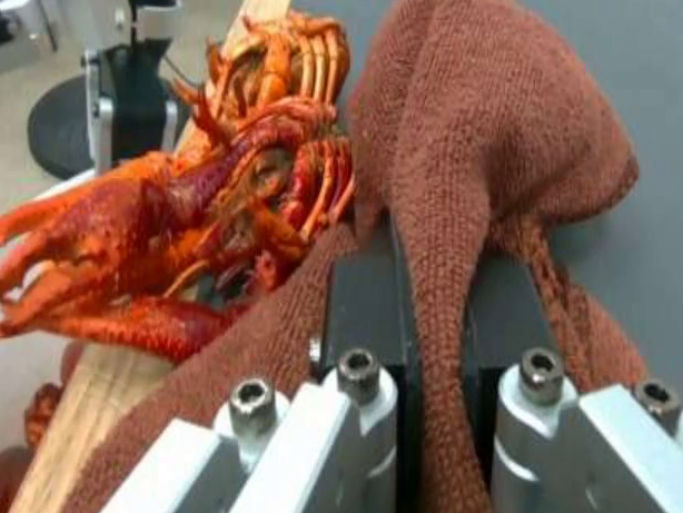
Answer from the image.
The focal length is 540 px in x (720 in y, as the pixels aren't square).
The estimated depth of the surface at 189,256 from the camera is 15 cm.
The range from the camera to the surface at 512,411 is 8 cm.
Along the camera's viewing axis, the surface at 449,124 is 12 cm out.
From the viewpoint, the surface at 466,17 is farther than the surface at 556,494 by approximately 6 cm.
The depth of the surface at 115,382 is 15 cm.
Measured from the camera, the surface at 507,411 is 8 cm away.
